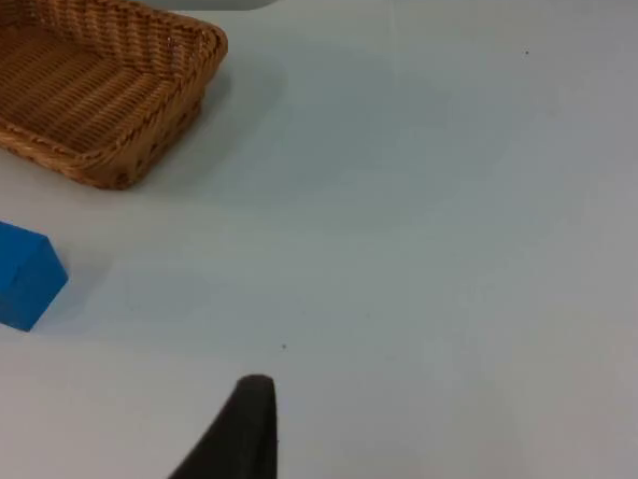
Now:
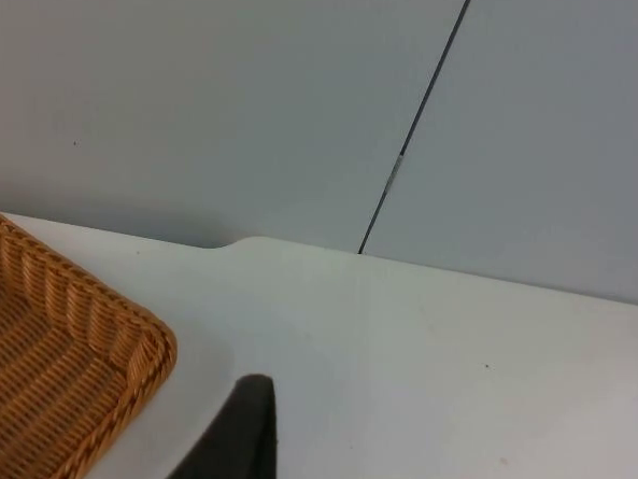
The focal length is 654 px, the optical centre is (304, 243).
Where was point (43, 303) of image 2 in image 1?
[111, 48]
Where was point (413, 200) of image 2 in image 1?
out of view
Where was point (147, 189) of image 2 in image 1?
out of view
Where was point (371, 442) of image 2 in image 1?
[419, 116]
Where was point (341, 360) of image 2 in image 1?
[383, 67]
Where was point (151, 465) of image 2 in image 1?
[224, 148]
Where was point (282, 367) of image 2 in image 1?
[329, 78]
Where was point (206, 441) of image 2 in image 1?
on the gripper
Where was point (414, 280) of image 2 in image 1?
[446, 8]
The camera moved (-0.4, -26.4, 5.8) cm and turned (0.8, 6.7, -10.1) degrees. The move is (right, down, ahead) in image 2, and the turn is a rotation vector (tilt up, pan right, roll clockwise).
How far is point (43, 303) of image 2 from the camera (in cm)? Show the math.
In image 1: (111, 48)
Lens distortion: small
Corrected for the turn = (111, 48) rotated by (-0.8, -6.7, 10.1) degrees = (65, 12)
Shift in y = 12 - 303 = -291 px
Pixels from centre = 12 - 243 = -231 px
Depth = (focal length * move down - pixels from centre * move ahead) / shift = (654 * (-26.4) - (-231) * 5.8) / (-291) = (-17265.6 - (-1339.8)) / (-291) = -15925.8 / (-291) = 54.7 cm
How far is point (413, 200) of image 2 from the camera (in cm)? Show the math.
In image 1: out of view, so can't triangulate
Depth by eye: about 62.5 cm
